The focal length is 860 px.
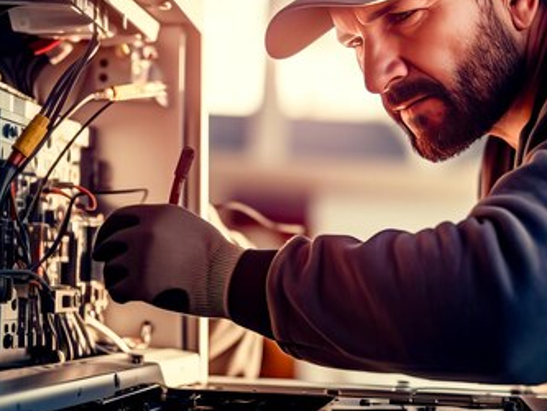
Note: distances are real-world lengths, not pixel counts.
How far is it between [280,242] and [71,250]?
781mm

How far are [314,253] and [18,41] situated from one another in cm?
68

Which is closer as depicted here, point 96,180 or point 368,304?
point 368,304

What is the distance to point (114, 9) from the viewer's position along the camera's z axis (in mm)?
1142

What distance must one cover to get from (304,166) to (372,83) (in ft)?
8.65

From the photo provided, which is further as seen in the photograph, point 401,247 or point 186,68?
point 186,68

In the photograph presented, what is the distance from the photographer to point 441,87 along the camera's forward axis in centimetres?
119

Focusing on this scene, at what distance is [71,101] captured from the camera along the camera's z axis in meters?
1.34

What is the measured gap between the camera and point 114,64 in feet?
4.37

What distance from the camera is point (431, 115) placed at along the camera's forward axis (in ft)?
4.03

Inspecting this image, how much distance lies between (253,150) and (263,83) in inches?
11.6

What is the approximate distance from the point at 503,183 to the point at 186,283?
1.06 feet

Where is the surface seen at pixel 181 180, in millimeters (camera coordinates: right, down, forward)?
(-121, -34, 1150)

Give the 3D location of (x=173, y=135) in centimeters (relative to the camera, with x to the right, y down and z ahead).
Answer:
(-16, -11, 138)

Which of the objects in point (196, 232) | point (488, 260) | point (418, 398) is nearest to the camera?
point (488, 260)

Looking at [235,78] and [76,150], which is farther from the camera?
[235,78]

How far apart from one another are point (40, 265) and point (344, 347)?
0.49 meters

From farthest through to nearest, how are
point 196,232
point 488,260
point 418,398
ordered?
1. point 418,398
2. point 196,232
3. point 488,260

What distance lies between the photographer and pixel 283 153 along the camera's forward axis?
12.3ft

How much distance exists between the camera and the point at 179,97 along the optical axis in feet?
4.53

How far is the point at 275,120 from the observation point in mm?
3743

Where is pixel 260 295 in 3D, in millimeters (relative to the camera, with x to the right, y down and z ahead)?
(-12, 85, 825)

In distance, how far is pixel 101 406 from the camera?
0.87 m
